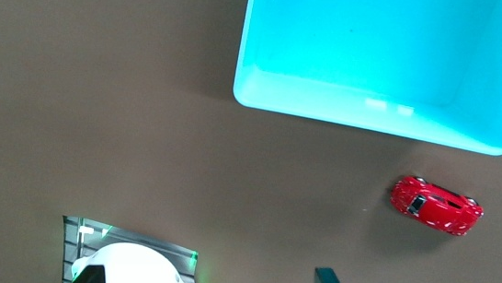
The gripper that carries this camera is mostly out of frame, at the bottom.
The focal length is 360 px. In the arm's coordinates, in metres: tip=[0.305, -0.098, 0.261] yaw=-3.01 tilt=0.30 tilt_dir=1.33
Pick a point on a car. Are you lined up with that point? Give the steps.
Car: at (441, 208)
Spot straight below the gripper: (249, 107)
Gap right in the image ~ 0.220 m
Gap up in the image ~ -0.105 m
Image right, in the arm's axes = (cos(yaw), sin(yaw)) = (cos(-3.01), sin(-3.01)) = (-0.991, -0.131)
Image up, in the arm's axes = (-sin(yaw), cos(yaw)) = (0.131, -0.991)
Move = gap right * image right + gap up * image up = 0.220 * (-0.991, -0.131) + (-0.105) * (0.131, -0.991) = (-0.232, 0.075) m
New position = tip + move = (0.305, -0.098) + (-0.232, 0.075) = (0.073, -0.023) m
Length of the move = sqrt((-0.232)**2 + 0.075**2) = 0.244 m
Lined up (within 0.02 m)? 0.244 >= 0.02, so no
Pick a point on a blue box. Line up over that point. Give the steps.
Blue box: at (384, 28)
Spot straight below the gripper: (249, 107)
Gap right in the image ~ 0.138 m
Gap up in the image ~ 0.088 m
Image right, in the arm's axes = (cos(yaw), sin(yaw)) = (cos(-3.01), sin(-3.01)) = (-0.991, -0.131)
Image up, in the arm's axes = (-sin(yaw), cos(yaw)) = (0.131, -0.991)
Move = gap right * image right + gap up * image up = 0.138 * (-0.991, -0.131) + 0.088 * (0.131, -0.991) = (-0.125, -0.105) m
New position = tip + move = (0.305, -0.098) + (-0.125, -0.105) = (0.180, -0.203) m
Length of the move = sqrt((-0.125)**2 + (-0.105)**2) = 0.163 m
Lined up before moving (within 0.02 m)? 0.163 >= 0.02, so no
